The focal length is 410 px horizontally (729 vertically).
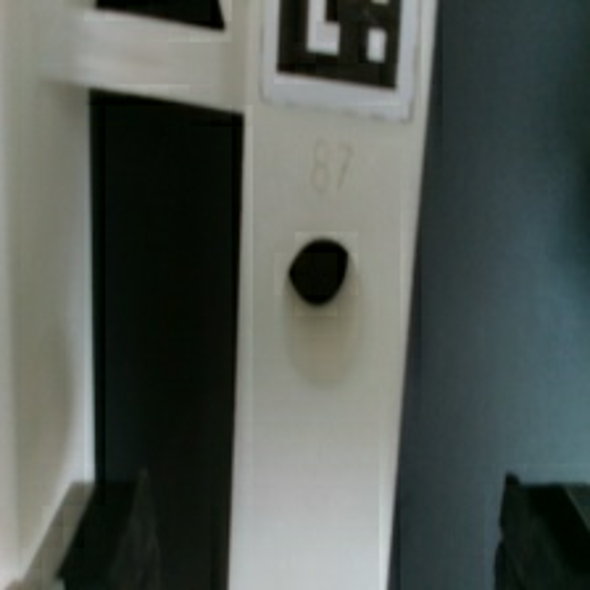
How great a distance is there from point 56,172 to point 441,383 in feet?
0.312

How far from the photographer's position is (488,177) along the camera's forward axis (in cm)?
10.3

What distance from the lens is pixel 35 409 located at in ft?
0.280

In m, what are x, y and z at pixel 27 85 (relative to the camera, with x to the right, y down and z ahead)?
(-0.050, -0.021, 0.077)

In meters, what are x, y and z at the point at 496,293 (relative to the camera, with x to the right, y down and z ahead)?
(0.050, 0.000, 0.107)

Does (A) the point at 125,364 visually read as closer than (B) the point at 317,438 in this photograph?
No

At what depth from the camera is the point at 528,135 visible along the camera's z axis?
0.333 feet

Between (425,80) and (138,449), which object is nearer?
(425,80)

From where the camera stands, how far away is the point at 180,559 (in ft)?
0.381

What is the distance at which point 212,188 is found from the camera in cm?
10.3

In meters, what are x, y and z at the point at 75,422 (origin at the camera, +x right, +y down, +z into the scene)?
(-0.054, 0.018, 0.101)

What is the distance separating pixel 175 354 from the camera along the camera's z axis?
0.356ft

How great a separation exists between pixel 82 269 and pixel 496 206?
10.2 cm

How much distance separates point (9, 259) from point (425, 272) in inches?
3.55

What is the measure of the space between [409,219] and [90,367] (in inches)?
3.23

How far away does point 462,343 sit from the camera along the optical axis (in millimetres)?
109

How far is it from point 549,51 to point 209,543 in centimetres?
11.1

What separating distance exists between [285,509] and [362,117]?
4.4 cm

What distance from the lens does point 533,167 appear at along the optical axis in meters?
0.103

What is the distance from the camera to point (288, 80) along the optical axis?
71mm
